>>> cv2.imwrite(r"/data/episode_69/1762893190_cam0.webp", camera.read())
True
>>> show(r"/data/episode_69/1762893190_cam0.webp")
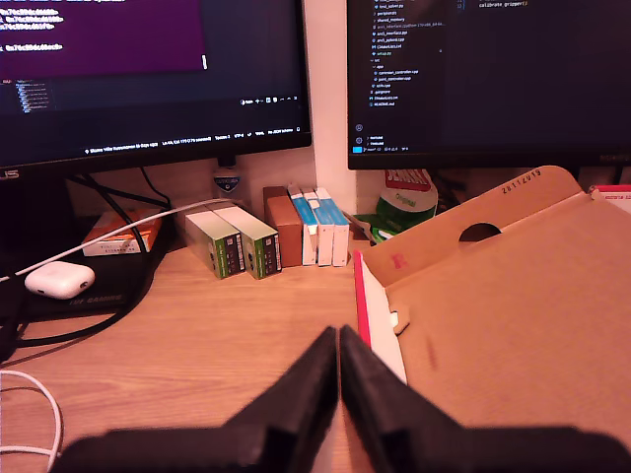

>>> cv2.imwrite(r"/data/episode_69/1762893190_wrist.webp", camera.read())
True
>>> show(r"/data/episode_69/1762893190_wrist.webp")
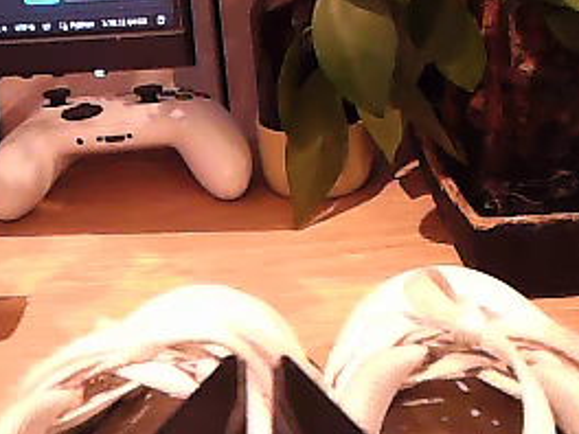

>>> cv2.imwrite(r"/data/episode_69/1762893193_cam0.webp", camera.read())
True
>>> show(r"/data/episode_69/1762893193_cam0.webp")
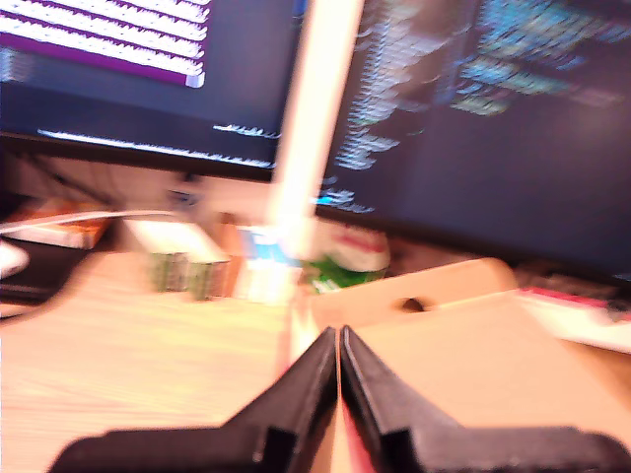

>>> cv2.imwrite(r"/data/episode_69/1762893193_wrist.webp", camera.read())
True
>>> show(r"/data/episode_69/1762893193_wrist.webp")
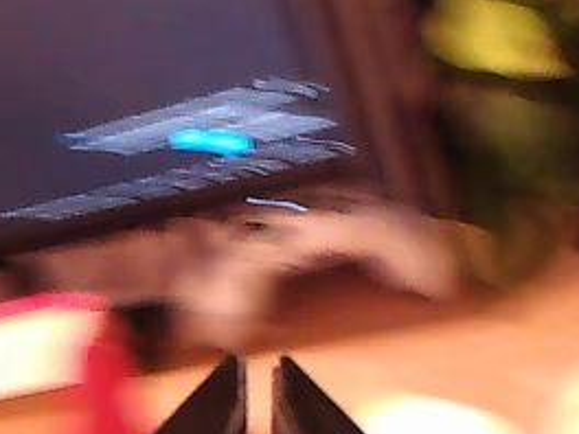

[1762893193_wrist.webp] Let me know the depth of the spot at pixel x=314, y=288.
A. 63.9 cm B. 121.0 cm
A
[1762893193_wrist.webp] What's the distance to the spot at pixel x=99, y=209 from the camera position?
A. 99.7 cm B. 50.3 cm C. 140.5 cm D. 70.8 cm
B
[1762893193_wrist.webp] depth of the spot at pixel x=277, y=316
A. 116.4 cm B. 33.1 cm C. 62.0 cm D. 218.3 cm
C
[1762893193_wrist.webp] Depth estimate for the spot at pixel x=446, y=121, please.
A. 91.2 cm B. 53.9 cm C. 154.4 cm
B
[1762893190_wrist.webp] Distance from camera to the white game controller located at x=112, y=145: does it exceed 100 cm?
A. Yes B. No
B
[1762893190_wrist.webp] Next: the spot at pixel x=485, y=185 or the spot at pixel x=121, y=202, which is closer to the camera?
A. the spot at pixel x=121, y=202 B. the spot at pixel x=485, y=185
B
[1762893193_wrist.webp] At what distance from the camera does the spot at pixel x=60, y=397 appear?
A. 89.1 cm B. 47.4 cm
B
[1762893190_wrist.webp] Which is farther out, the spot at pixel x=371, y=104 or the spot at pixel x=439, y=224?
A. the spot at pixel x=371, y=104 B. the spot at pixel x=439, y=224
B
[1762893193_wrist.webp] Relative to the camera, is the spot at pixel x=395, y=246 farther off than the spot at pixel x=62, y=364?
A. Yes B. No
A
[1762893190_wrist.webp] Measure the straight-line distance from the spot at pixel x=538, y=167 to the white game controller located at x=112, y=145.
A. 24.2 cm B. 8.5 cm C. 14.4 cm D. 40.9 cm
A
